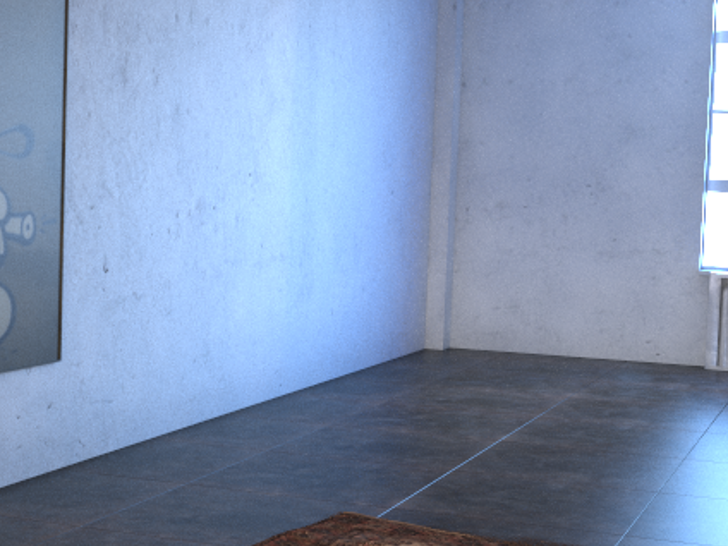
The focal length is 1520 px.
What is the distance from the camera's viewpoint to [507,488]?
8.00 meters

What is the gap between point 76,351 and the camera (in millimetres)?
8085

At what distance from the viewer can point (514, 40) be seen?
14419 mm

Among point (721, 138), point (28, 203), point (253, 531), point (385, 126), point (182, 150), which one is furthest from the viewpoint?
point (721, 138)

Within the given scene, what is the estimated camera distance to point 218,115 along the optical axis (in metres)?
9.71

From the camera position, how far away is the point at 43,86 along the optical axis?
24.9 feet

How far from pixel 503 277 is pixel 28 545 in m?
8.76

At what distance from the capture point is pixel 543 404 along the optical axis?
36.6ft

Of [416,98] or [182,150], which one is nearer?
[182,150]

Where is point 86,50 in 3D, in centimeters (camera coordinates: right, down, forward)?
(-148, -119, 802)

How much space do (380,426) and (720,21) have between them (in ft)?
19.9

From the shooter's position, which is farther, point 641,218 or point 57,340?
point 641,218

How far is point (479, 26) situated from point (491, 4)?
23cm

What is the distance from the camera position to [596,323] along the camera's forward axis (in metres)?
14.3

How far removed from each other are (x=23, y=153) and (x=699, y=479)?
4052 mm

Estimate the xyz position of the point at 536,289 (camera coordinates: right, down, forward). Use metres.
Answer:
(1.61, 0.15, 14.46)

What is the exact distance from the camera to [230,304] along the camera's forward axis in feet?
33.0

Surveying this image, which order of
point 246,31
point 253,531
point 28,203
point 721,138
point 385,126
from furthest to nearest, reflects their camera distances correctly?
point 721,138 > point 385,126 > point 246,31 > point 28,203 > point 253,531

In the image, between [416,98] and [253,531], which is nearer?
[253,531]

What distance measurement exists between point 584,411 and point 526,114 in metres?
4.30

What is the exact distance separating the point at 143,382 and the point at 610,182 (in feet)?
21.5

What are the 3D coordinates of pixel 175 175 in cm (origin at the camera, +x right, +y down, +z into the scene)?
(-114, -59, 915)

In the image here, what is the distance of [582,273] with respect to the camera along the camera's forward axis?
14.3 meters
